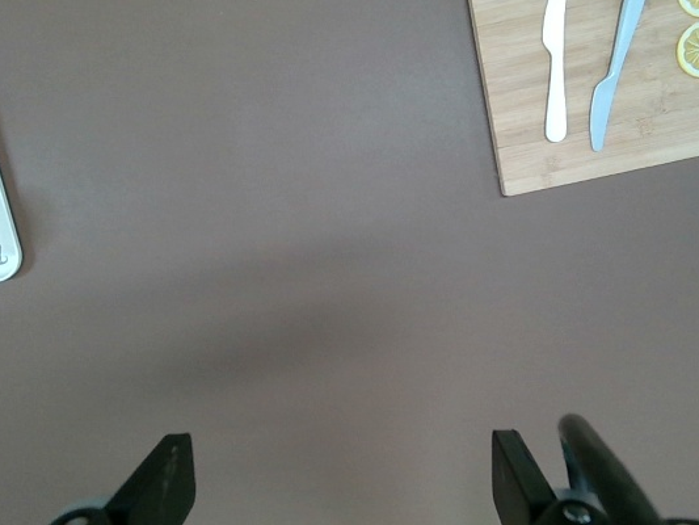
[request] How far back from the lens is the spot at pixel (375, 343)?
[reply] Approximately 617mm.
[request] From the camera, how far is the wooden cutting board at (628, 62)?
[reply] I'd estimate 533mm.
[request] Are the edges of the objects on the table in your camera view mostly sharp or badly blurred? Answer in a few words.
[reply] Mostly sharp
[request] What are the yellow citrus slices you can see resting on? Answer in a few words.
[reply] The wooden board
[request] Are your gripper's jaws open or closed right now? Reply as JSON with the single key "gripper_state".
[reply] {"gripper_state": "open"}
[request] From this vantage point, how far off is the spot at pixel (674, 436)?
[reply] 624mm from the camera.
